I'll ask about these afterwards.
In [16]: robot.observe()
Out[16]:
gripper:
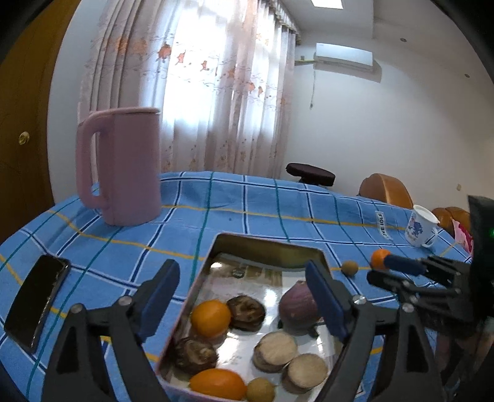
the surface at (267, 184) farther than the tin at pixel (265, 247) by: 7.6 inches
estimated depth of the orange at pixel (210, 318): 5.6 inches
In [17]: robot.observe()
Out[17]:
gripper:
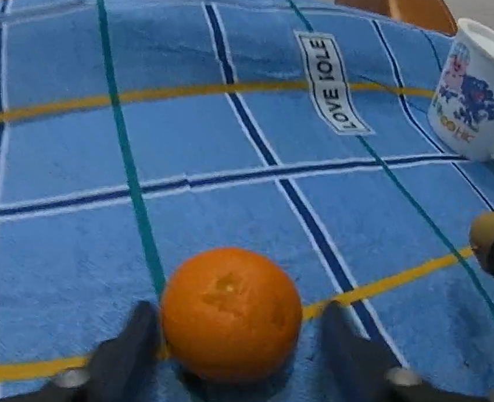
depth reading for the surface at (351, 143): 9.0 inches
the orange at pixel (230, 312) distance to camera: 3.8 inches
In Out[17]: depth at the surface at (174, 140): 7.7 inches
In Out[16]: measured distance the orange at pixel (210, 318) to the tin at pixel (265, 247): 5.2 inches
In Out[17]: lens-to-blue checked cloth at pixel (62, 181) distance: 6.4 inches
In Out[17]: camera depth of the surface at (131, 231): 5.9 inches
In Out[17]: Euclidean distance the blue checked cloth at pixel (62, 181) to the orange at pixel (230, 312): 4.6 inches
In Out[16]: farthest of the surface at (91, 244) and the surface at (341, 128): the surface at (341, 128)
